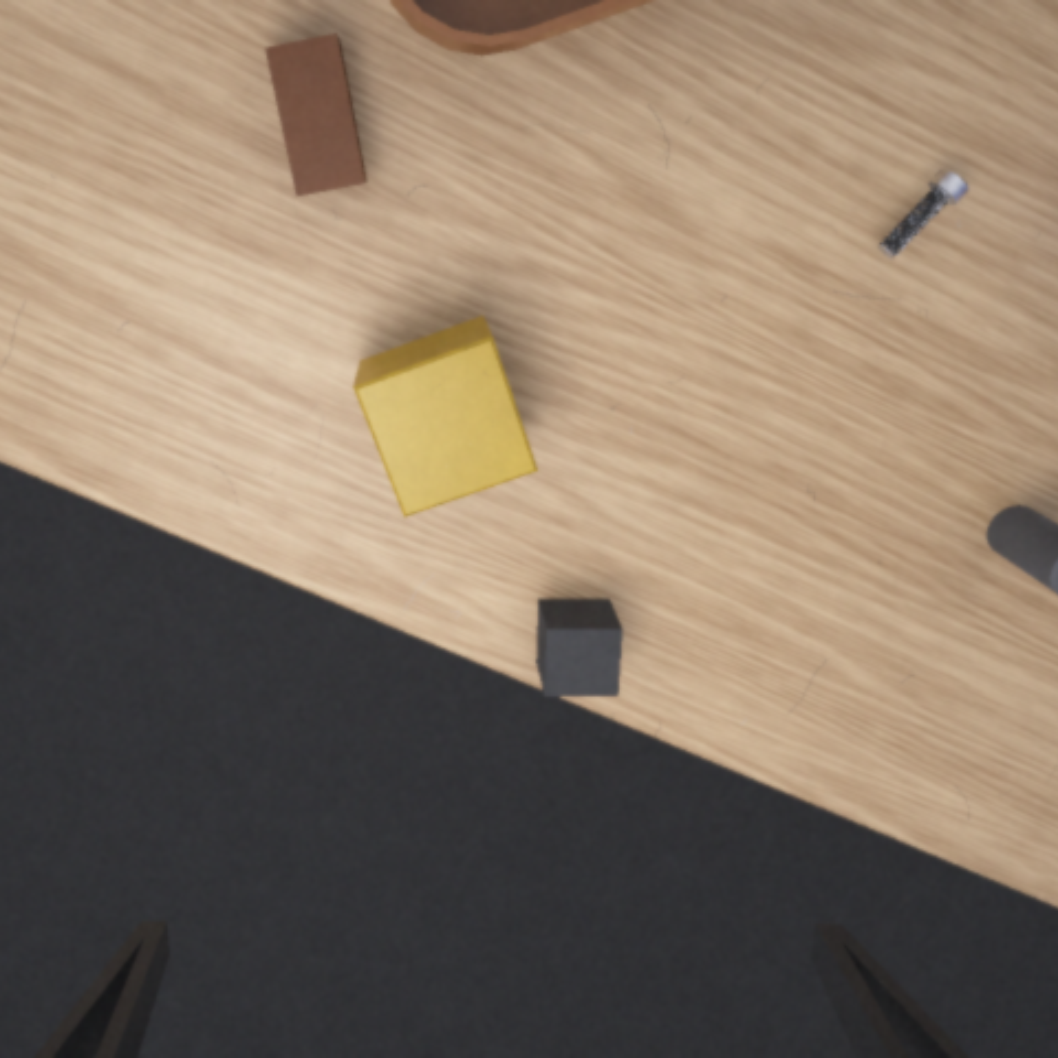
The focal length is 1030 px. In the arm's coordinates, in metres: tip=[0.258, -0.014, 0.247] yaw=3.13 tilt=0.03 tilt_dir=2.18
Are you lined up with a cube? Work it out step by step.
Cube: at (444, 417)
Spot straight below the gripper: (439, 430)
Gap right in the image ≈ 0.001 m
Gap up in the image ≈ 0.004 m
Image right, in the arm's axes = (cos(yaw), sin(yaw)) = (cos(3.13), sin(3.13)) = (-1.000, 0.012)
Image up, in the arm's axes = (-sin(yaw), cos(yaw)) = (-0.012, -1.000)
Move = gap right × image right + gap up × image up = 0.001 × (-1.000, 0.012) + 0.004 × (-0.012, -1.000) = (-0.001, -0.004) m
Goal = tip + move = (0.258, -0.014) + (-0.001, -0.004) = (0.257, -0.018) m
Distance to move = √((-0.001)² + (-0.004)²) = 0.004 m
Lined up (within 0.02 m)? 0.004 < 0.02, so yes
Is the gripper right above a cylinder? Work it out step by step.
Cylinder: at (1050, 552)
Spot straight below the gripper: (439, 430)
Gap right in the image ≈ 0.223 m
Gap up in the image ≈ -0.050 m
Image right, in the arm's axes = (cos(yaw), sin(yaw)) = (cos(3.13), sin(3.13)) = (-1.000, 0.012)
Image up, in the arm's axes = (-sin(yaw), cos(yaw)) = (-0.012, -1.000)
Move = gap right × image right + gap up × image up = 0.223 × (-1.000, 0.012) + (-0.050) × (-0.012, -1.000) = (-0.222, 0.053) m
Goal = tip + move = (0.258, -0.014) + (-0.222, 0.053) = (0.036, 0.039) m
Distance to move = √((-0.222)² + 0.053²) = 0.228 m
Lined up (within 0.02 m)? 0.228 ≥ 0.02, so no
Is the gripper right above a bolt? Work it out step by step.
Bolt: at (924, 210)
Spot straight below the gripper: (439, 430)
Gap right in the image ≈ 0.172 m
Gap up in the image ≈ 0.068 m
Image right, in the arm's axes = (cos(yaw), sin(yaw)) = (cos(3.13), sin(3.13)) = (-1.000, 0.012)
Image up, in the arm's axes = (-sin(yaw), cos(yaw)) = (-0.012, -1.000)
Move = gap right × image right + gap up × image up = 0.172 × (-1.000, 0.012) + 0.068 × (-0.012, -1.000) = (-0.173, -0.066) m
Goal = tip + move = (0.258, -0.014) + (-0.173, -0.066) = (0.085, -0.080) m
Distance to move = √((-0.173)² + (-0.066)²) = 0.185 m
Lined up (within 0.02 m)? 0.185 ≥ 0.02, so no
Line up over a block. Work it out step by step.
Block: at (578, 646)
Spot straight below the gripper: (439, 430)
Gap right in the image ≈ 0.054 m
Gap up in the image ≈ -0.092 m
Image right, in the arm's axes = (cos(yaw), sin(yaw)) = (cos(3.13), sin(3.13)) = (-1.000, 0.012)
Image up, in the arm's axes = (-sin(yaw), cos(yaw)) = (-0.012, -1.000)
Move = gap right × image right + gap up × image up = 0.054 × (-1.000, 0.012) + (-0.092) × (-0.012, -1.000) = (-0.053, 0.093) m
Goal = tip + move = (0.258, -0.014) + (-0.053, 0.093) = (0.205, 0.079) m
Distance to move = √((-0.053)² + 0.093²) = 0.107 m
Already lined up (within 0.02 m)? 0.107 ≥ 0.02, so no
